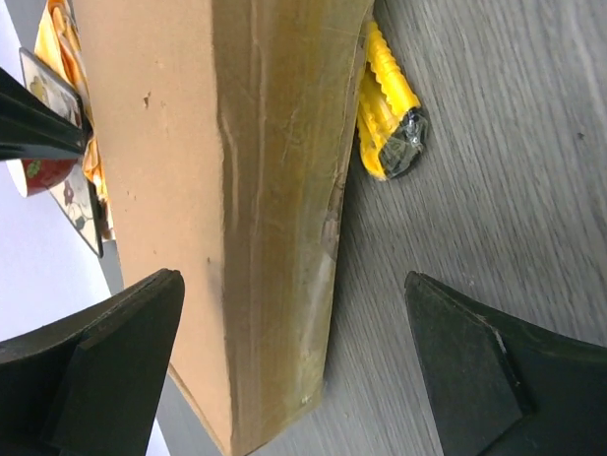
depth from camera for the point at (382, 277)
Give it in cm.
Looks like 18.8 centimetres.
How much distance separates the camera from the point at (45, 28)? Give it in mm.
Around 403 millimetres.
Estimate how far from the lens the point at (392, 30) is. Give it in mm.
The point at (392, 30) sits about 149 millimetres away.
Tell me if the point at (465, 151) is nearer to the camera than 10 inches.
Yes
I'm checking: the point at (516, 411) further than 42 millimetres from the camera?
Yes
